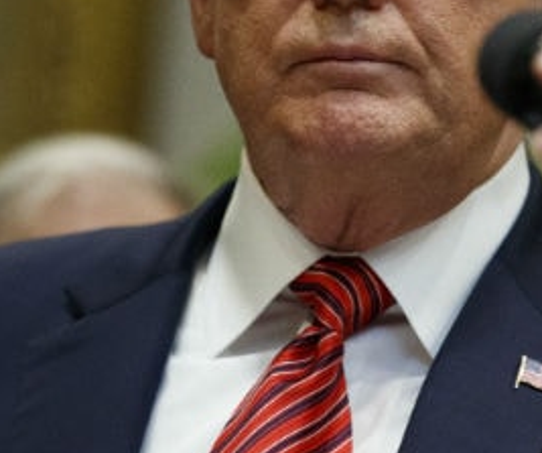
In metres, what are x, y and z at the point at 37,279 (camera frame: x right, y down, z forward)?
(-0.30, 0.07, 5.43)

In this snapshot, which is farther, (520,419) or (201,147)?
(201,147)

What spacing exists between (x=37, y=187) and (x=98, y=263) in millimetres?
3577

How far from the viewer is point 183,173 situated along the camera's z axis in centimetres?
1153

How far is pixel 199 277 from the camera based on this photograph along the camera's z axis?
5350mm

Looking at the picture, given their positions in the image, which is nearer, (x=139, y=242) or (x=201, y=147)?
(x=139, y=242)

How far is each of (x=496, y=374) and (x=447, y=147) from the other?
1.15 ft

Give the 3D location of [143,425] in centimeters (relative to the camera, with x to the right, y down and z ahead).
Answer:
(-15, 23, 489)

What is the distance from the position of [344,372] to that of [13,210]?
4178 millimetres

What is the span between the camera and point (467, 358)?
480 cm

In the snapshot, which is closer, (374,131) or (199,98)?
(374,131)

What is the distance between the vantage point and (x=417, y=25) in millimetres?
4947

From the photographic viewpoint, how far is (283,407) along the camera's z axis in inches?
189

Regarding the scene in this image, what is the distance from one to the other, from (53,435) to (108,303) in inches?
13.7

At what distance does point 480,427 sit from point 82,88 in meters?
6.97

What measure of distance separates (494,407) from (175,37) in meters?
7.11

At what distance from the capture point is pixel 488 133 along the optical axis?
5099mm

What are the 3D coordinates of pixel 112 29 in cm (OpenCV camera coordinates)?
(-43, -53, 1157)

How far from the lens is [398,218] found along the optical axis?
16.7 feet

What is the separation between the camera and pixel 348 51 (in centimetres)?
494

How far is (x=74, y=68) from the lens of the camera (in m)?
11.6
